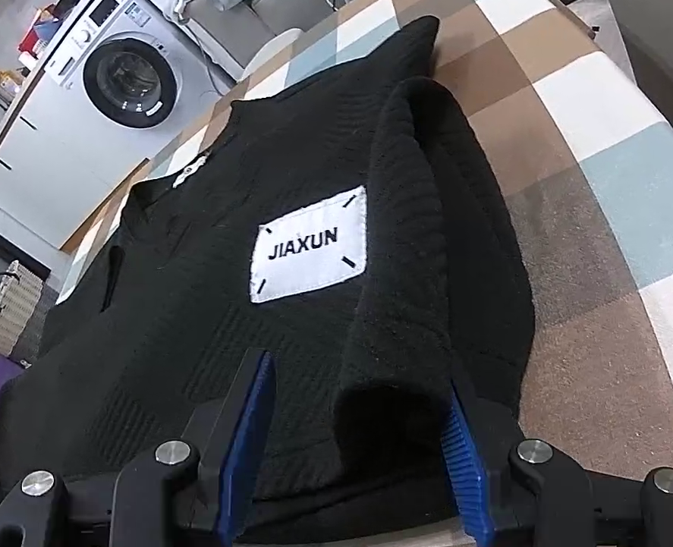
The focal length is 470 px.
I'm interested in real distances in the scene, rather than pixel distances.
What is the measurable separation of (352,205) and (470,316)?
104mm

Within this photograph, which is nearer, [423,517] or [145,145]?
[423,517]

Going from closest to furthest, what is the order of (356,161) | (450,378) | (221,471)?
1. (221,471)
2. (450,378)
3. (356,161)

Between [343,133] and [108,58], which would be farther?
[108,58]

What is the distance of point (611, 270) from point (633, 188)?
1.55 inches

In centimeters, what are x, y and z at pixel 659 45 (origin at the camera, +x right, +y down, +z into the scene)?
(24.4, -16.9, 25.6)

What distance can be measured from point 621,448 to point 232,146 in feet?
1.300

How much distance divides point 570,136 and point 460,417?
160 millimetres

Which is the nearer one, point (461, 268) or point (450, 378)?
point (450, 378)

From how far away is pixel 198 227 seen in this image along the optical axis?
36.3 cm

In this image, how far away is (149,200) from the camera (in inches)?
19.88

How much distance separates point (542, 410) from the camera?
0.143m

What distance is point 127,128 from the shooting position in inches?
98.57

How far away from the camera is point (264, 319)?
236mm

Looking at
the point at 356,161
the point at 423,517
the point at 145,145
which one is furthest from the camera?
the point at 145,145

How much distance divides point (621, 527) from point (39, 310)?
6.522 ft

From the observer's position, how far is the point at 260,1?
5.648ft

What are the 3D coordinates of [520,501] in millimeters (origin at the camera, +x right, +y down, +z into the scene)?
(32, 41, 71)

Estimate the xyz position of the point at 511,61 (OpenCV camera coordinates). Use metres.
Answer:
(0.107, -0.129, 0.248)

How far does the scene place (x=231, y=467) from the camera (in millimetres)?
81

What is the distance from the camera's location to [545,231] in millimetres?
179

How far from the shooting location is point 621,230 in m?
0.156

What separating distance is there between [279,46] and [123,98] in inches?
45.95
